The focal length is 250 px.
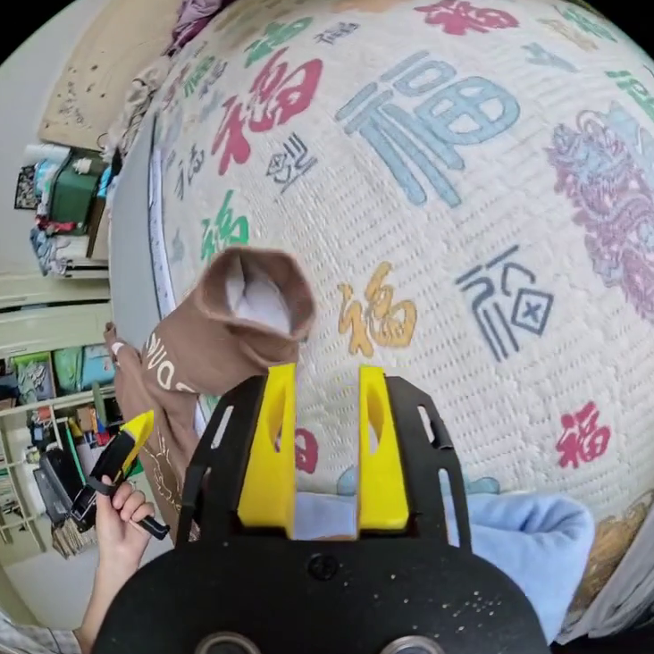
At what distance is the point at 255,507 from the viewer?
54 millimetres

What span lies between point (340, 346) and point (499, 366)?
0.376 ft

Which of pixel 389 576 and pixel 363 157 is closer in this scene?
pixel 389 576

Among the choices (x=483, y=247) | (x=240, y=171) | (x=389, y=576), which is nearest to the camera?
(x=389, y=576)

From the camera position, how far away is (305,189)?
8.33 inches

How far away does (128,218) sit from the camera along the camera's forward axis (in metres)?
0.57

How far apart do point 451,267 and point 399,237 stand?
42 mm

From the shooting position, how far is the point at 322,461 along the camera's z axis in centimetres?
20.6

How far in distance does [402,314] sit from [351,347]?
46 millimetres

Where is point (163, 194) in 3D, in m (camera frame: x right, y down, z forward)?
(-0.320, -0.280, 0.413)

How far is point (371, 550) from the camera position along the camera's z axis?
0.04 metres

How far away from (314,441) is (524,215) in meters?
0.24

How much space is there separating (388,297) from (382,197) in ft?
0.25

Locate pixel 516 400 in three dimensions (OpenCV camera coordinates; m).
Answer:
(0.119, 0.040, 0.124)

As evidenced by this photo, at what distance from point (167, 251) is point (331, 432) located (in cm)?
40.8

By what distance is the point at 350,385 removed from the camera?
18.9 centimetres

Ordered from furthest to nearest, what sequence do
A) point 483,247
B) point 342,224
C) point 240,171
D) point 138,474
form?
point 138,474 > point 240,171 > point 342,224 > point 483,247

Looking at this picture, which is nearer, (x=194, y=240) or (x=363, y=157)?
(x=363, y=157)

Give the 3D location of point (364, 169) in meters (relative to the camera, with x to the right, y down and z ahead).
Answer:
(0.029, -0.126, 0.181)

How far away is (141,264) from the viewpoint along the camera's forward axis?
46.2 cm

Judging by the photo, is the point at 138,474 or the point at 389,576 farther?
the point at 138,474

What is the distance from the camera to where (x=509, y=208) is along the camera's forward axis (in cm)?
12.7

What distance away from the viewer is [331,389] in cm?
20.0
